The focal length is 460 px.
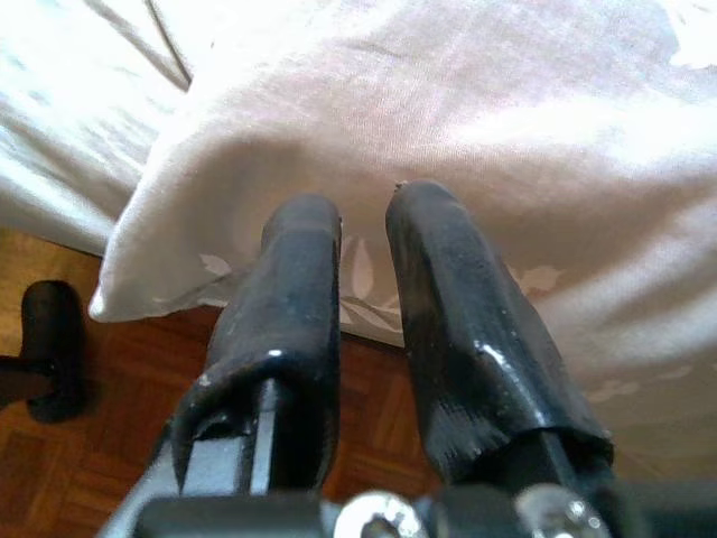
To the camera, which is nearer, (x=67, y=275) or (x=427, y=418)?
(x=427, y=418)

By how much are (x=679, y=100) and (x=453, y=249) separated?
119 mm

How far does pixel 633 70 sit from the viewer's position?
0.445 ft

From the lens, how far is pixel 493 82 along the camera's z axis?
13.2 centimetres

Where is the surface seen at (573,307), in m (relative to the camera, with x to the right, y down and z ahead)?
(0.084, 0.017, 0.177)

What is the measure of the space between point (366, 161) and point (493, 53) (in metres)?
0.047

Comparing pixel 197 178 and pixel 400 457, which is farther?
pixel 400 457

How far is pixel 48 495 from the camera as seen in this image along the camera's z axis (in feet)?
2.262

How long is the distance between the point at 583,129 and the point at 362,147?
6.7 centimetres

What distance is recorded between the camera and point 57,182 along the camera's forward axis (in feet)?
0.803

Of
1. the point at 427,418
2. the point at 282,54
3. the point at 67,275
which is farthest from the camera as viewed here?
the point at 67,275

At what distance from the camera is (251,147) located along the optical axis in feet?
0.440

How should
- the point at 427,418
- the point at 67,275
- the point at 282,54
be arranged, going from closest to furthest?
1. the point at 427,418
2. the point at 282,54
3. the point at 67,275

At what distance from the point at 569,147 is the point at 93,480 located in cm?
81.6

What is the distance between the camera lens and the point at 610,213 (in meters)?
0.147

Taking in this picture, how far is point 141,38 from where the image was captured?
0.764ft

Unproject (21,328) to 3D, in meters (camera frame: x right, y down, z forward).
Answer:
(-0.496, 0.097, 0.664)

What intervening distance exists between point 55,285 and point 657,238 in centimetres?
73.5

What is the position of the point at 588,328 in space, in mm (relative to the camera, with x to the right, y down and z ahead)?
(93, 26, 182)

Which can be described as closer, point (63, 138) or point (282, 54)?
point (282, 54)

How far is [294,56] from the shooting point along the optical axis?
12.7cm

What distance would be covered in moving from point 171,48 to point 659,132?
22.1cm

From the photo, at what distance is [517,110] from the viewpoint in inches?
5.32
